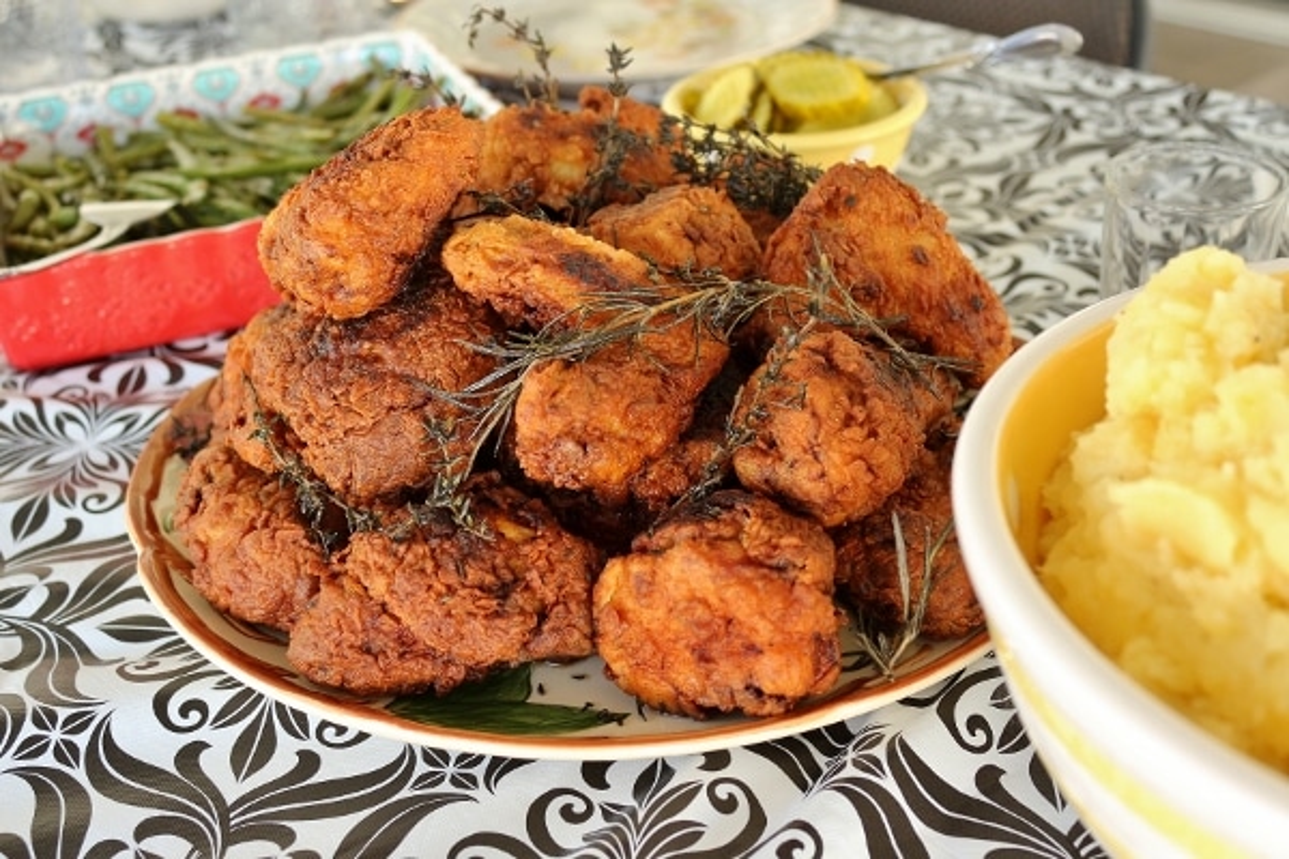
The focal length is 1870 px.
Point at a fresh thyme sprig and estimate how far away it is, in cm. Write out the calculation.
Position in the image: (909, 604)
Edges: (879, 671), (929, 529)
Size in pixels = √((929 − 879)² + (671 − 529)²) = 151 px
True size ≈ 5.7 cm
Depth = focal length × true size / size in pixels = 1870 × 5.7 / 151 = 70.6 cm
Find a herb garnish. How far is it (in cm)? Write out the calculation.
Position in the image: (501, 707)
Edges: (392, 703), (626, 716)
Size in pixels = √((626 − 392)² + (716 − 703)²) = 234 px
True size ≈ 8.9 cm
Depth = focal length × true size / size in pixels = 1870 × 8.9 / 234 = 71.1 cm
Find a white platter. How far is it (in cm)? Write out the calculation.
Position in the image: (546, 679)
Edges: (147, 589), (972, 660)
Size in pixels = √((972 − 147)² + (660 − 589)²) = 828 px
True size ≈ 31.6 cm
Depth = focal length × true size / size in pixels = 1870 × 31.6 / 828 = 71.4 cm
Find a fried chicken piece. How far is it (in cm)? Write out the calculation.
Position in the image: (452, 600)
Edges: (288, 649), (600, 557)
Size in pixels = √((600 − 288)² + (649 − 557)²) = 325 px
True size ≈ 12.5 cm
Depth = focal length × true size / size in pixels = 1870 × 12.5 / 325 = 71.9 cm
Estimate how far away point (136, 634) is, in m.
0.82
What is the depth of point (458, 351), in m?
0.74
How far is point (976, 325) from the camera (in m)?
0.79
